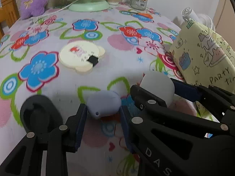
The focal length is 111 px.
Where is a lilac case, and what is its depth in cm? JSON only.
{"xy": [103, 103], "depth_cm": 11.9}
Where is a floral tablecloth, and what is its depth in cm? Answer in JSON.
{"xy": [68, 79], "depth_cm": 16.2}
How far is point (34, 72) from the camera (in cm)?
16.6
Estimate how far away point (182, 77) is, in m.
0.177
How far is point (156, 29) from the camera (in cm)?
29.0
